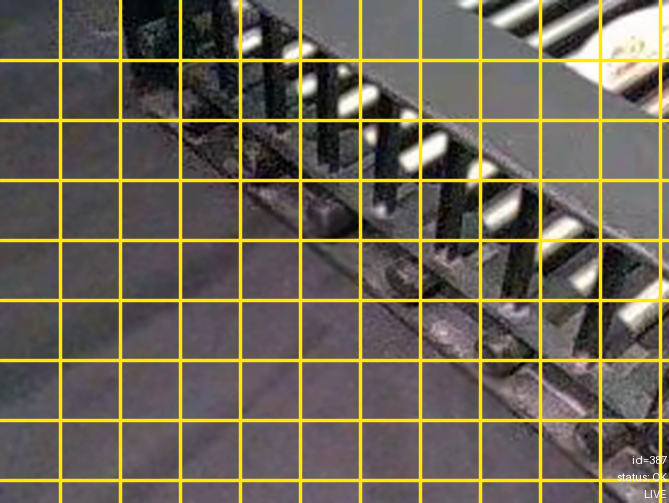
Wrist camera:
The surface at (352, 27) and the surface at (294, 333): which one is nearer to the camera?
the surface at (352, 27)

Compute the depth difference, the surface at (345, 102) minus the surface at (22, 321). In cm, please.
4.3 centimetres

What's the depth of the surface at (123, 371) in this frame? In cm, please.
24.1 centimetres

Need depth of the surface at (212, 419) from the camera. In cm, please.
23.0 centimetres

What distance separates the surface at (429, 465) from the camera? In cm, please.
21.9 centimetres

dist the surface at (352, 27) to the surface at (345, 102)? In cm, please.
10.3 centimetres

